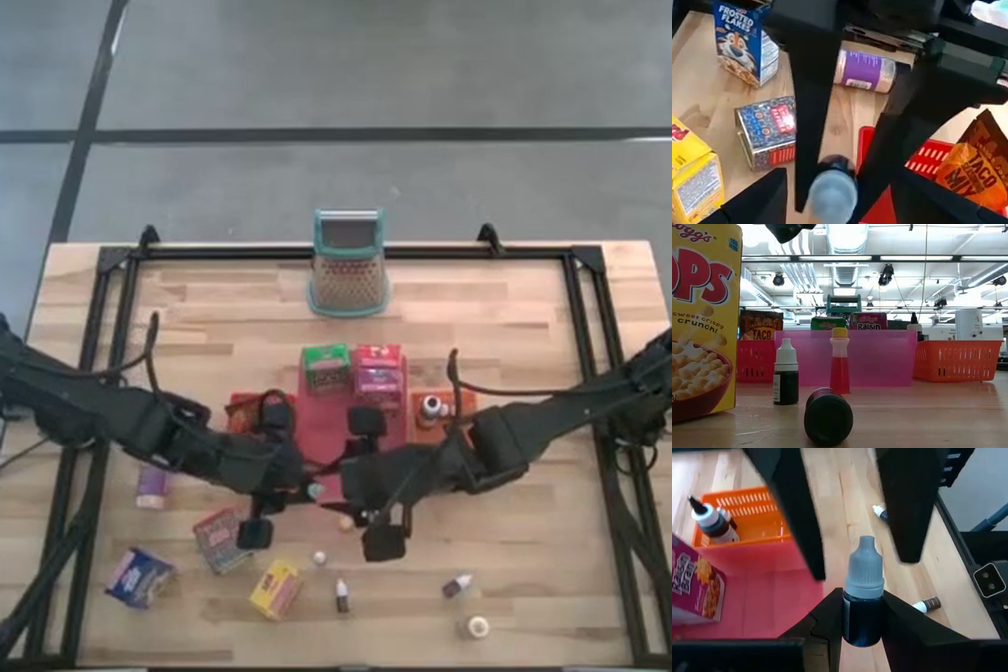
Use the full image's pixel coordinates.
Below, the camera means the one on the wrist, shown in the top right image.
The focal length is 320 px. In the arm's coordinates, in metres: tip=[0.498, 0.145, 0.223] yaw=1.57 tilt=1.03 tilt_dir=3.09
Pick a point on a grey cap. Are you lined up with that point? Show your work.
Grey cap: pixel (833, 194)
Spot straight below the gripper: (845, 190)
Gap right in the image ≈ -0.004 m
Gap up in the image ≈ -0.001 m
Image right, in the arm's axes = (cos(yaw), sin(yaw)) = (cos(1.57), sin(1.57)) = (0.001, 1.000)
Image up, in the arm's axes = (-sin(yaw), cos(yaw)) = (-1.000, 0.001)
Move = gap right * image right + gap up * image up = -0.004 * (0.001, 1.000) + (-0.001) * (-1.000, 0.001) = (0.001, -0.004) m
New position = tip + move = (0.498, 0.145) + (0.001, -0.004) = (0.499, 0.141) m
Length of the move = sqrt(0.001^2 + (-0.004)^2) = 0.004 m
Lined up (within 0.02 m)? 0.004 < 0.02, so yes
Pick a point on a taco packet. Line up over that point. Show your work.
Taco packet: pixel (985, 176)
Spot straight below the gripper: (845, 190)
Gap right in the image ≈ 0.165 m
Gap up in the image ≈ 0.102 m
Image right, in the arm's axes = (cos(yaw), sin(yaw)) = (cos(1.57), sin(1.57)) = (0.001, 1.000)
Image up, in the arm's axes = (-sin(yaw), cos(yaw)) = (-1.000, 0.001)
Move = gap right * image right + gap up * image up = 0.165 * (0.001, 1.000) + 0.102 * (-1.000, 0.001) = (-0.102, 0.165) m
New position = tip + move = (0.498, 0.145) + (-0.102, 0.165) = (0.396, 0.310) m
Length of the move = sqrt((-0.102)^2 + 0.165^2) = 0.194 m
Lined up already (within 0.02 m)? 0.194 >= 0.02, so no
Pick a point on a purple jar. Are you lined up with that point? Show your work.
Purple jar: pixel (862, 67)
Spot straight below the gripper: (845, 190)
Gap right in the image ≈ 0.066 m
Gap up in the image ≈ 0.278 m
Image right, in the arm's axes = (cos(yaw), sin(yaw)) = (cos(1.57), sin(1.57)) = (0.001, 1.000)
Image up, in the arm's axes = (-sin(yaw), cos(yaw)) = (-1.000, 0.001)
Move = gap right * image right + gap up * image up = 0.066 * (0.001, 1.000) + 0.278 * (-1.000, 0.001) = (-0.278, 0.066) m
New position = tip + move = (0.498, 0.145) + (-0.278, 0.066) = (0.220, 0.211) m
Length of the move = sqrt((-0.278)^2 + 0.066^2) = 0.286 m
Lined up (within 0.02 m)? 0.286 >= 0.02, so no
